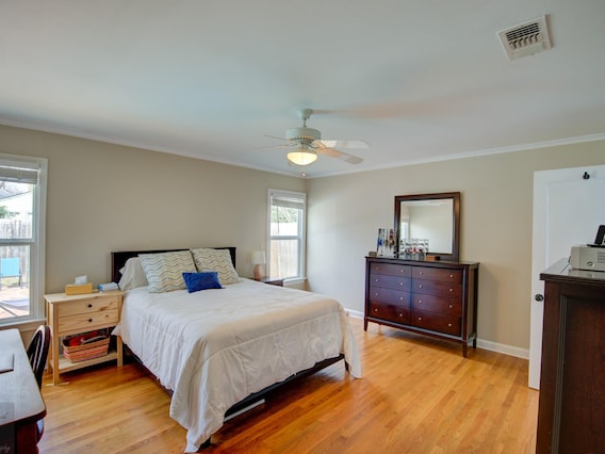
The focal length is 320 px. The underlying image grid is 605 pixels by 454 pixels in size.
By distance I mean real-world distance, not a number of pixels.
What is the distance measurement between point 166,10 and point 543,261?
11.8ft

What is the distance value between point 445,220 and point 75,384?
4505 mm

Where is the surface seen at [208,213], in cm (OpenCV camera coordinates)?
(-135, -19, 456)

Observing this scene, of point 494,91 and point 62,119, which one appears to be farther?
point 62,119

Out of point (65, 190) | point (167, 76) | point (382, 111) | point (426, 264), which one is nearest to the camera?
point (167, 76)

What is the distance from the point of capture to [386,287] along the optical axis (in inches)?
172

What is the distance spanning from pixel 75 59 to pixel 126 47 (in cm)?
40

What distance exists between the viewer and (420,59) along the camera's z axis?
1866mm

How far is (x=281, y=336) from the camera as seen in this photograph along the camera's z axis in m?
2.60

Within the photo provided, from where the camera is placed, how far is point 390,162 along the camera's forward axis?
186 inches

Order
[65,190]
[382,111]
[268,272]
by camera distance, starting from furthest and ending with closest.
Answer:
[268,272]
[65,190]
[382,111]

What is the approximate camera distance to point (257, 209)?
17.0ft

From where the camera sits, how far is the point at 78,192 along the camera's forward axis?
11.1 feet

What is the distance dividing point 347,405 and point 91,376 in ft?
8.02

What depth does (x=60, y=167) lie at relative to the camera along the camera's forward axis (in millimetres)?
3262

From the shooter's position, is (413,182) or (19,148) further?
(413,182)

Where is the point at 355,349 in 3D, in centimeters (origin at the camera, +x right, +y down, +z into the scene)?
(52, 120, 317)

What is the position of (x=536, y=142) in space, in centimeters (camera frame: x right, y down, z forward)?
(257, -93, 359)

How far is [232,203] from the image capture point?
4858mm

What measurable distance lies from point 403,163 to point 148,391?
4.13m

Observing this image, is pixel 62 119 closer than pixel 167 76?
No

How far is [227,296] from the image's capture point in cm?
323

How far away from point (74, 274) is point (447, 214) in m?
4.51
